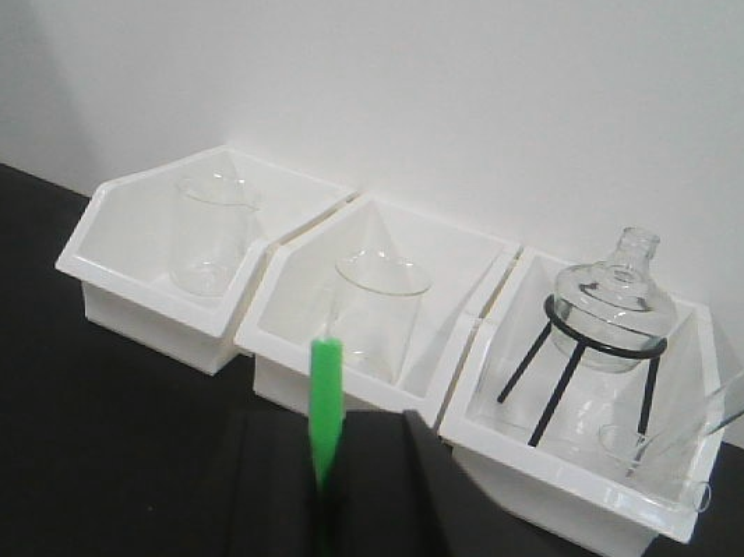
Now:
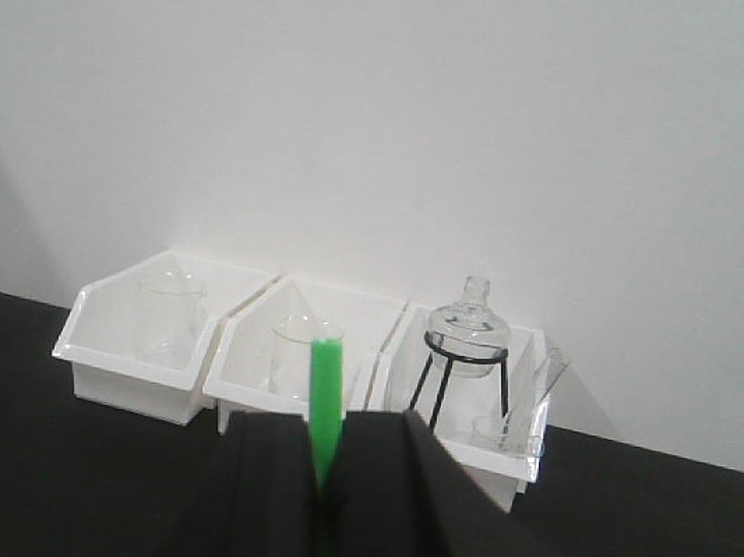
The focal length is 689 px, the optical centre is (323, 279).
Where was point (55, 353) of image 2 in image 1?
[59, 266]
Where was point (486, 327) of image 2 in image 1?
[642, 306]
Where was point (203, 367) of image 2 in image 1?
[238, 309]
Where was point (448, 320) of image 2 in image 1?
[585, 286]
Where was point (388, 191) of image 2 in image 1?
[518, 94]
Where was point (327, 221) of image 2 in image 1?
[427, 127]
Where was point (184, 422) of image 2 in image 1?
[213, 371]
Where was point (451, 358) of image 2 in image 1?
[582, 342]
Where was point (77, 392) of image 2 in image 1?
[88, 315]
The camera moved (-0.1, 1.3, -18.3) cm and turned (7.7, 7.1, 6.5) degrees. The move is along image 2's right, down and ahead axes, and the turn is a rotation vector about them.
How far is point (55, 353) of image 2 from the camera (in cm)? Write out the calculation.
Same point in image 1: (59, 266)
Lens distortion: small
With the camera's turn undone = (59, 266) rotated by (-7.7, -7.1, -6.5) degrees = (-42, 398)
Parallax in x = -42 - 55 = -97 px
Pixels from centre = -42 - 323 = -365 px
Depth = (focal length * move right - pixels from centre * move ahead) / parallax = (689 * (-0.1) - (-365) * (-18.3)) / (-97) = (-68.9 - 6679.5) / (-97) = -6748.4 / (-97) = 69.6 cm
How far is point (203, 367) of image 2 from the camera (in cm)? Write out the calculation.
Same point in image 1: (238, 309)
Lens distortion: small
With the camera's turn undone = (238, 309) rotated by (-7.7, -7.1, -6.5) degrees = (157, 419)
Parallax in y = 419 - 367 = 52 px
Pixels from centre = 419 - 279 = 140 px
Depth = (focal length * move down - pixels from centre * move ahead) / parallax = (689 * 1.3 - 140 * (-18.3)) / 52 = (895.7 - (-2562)) / 52 = 3457.7 / 52 = 66.5 cm
